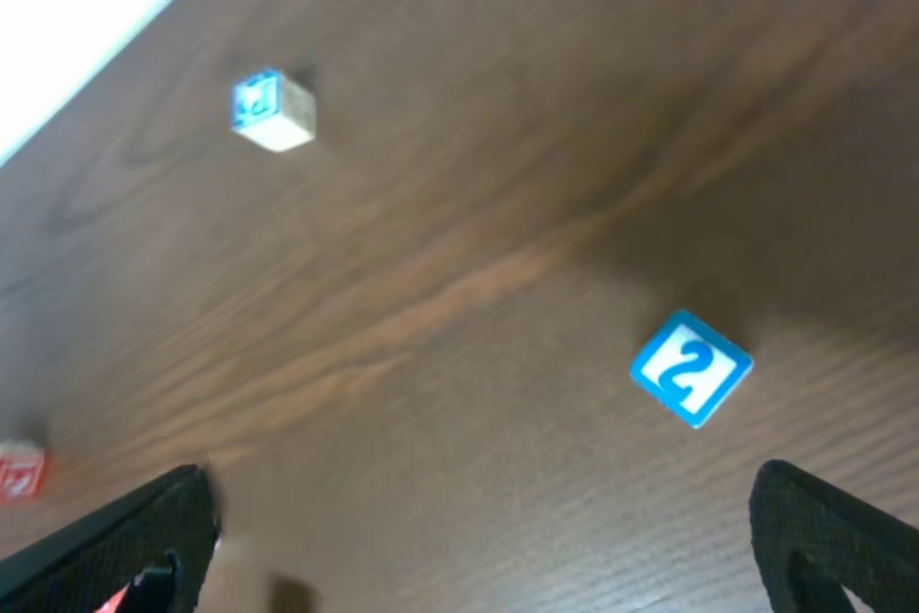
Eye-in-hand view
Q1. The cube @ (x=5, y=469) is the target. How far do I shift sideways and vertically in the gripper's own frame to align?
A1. Aligning the claw with the cube @ (x=5, y=469) in the gripper's frame takes 304 millimetres to the left and 172 millimetres down.

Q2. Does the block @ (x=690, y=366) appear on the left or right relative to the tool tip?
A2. Right, that's it.

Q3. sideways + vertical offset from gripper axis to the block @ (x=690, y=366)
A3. The alignment correction needed for the block @ (x=690, y=366) in gripper coordinates is 71 millimetres to the right and 24 millimetres down.

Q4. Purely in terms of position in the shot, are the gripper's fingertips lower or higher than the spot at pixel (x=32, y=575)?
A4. In the shot, the gripper's fingertips appear higher than the spot at pixel (x=32, y=575).

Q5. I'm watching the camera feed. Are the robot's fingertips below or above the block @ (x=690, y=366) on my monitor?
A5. The robot's fingertips appear below the block @ (x=690, y=366) in the picture.

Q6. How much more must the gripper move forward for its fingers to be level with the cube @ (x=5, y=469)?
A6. I'd say 202 millimetres.

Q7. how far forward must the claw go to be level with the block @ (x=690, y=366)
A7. Looks like 87 millimetres.

